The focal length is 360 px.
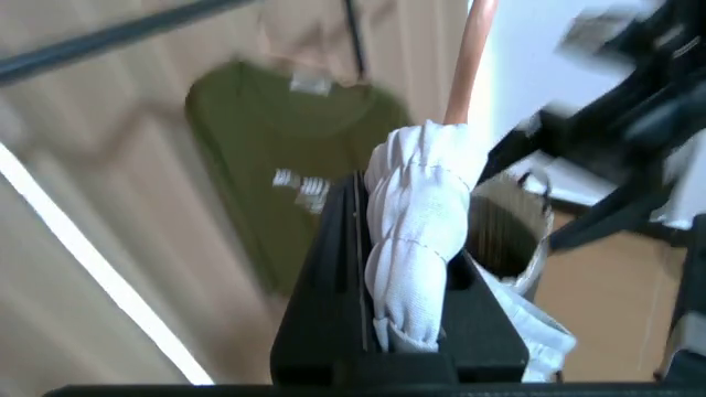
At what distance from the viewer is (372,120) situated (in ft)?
1.463

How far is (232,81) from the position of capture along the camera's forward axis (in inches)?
18.57

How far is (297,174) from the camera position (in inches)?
19.43

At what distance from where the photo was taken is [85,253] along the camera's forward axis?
0.532 m

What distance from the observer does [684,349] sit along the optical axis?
1.258 feet

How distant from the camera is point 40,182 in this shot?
0.467 meters

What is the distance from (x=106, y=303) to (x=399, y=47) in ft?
2.954

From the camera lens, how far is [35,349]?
0.519 m

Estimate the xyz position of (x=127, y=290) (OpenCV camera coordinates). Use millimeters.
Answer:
(-374, 153, 593)

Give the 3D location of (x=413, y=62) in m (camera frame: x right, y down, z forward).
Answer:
(0.187, -0.409, 1.060)

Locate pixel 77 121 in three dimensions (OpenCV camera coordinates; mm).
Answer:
(-370, -106, 478)

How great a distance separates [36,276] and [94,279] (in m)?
0.071

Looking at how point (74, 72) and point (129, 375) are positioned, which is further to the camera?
point (129, 375)

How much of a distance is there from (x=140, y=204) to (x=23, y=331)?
232mm

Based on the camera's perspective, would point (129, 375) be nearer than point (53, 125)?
No

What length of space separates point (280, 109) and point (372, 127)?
0.122 meters

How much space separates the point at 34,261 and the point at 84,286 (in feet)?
0.255

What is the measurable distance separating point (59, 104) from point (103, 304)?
1.037 feet

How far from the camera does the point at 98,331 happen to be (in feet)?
1.889

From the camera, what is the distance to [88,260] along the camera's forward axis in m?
0.538
